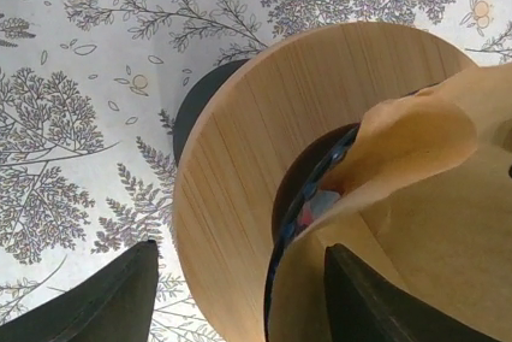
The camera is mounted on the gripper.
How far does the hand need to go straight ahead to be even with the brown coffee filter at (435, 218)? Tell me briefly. 0.8 cm ahead.
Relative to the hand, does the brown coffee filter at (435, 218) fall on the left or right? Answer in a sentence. For the brown coffee filter at (435, 218), it's right.
